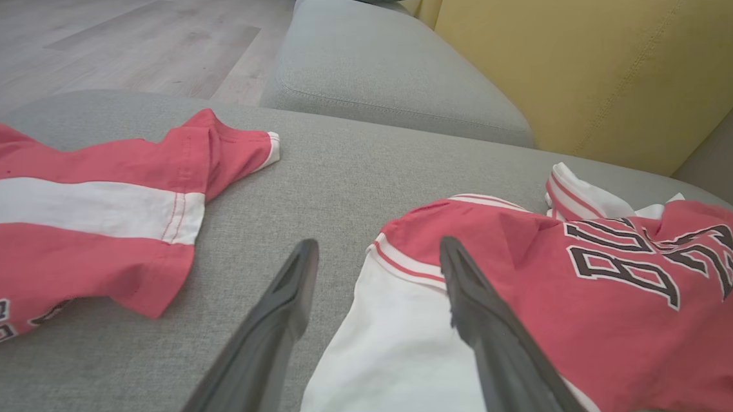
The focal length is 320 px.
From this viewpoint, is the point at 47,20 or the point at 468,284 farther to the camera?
the point at 47,20

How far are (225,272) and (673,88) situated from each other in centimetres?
76.3

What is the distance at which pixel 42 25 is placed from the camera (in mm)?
1448

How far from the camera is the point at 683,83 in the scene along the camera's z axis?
525mm

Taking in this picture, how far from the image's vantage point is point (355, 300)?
0.614 ft

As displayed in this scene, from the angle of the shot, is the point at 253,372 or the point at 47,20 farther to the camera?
the point at 47,20

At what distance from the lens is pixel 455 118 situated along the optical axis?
0.607 meters

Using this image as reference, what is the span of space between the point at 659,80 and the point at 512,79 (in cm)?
34.7

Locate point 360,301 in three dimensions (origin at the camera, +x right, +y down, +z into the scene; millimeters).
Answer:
(-4, 57, 186)

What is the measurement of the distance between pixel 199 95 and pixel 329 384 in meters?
1.307

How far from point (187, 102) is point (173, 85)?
41.46 inches

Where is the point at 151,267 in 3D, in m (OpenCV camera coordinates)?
(-0.105, 0.030, 0.154)

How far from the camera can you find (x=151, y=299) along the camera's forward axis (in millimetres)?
155

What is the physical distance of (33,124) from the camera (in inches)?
11.30

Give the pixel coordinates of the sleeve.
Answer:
[397, 362]

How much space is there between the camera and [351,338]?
17.0cm

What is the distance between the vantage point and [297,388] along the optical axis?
15.0cm

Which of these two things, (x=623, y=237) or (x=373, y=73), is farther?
(x=373, y=73)
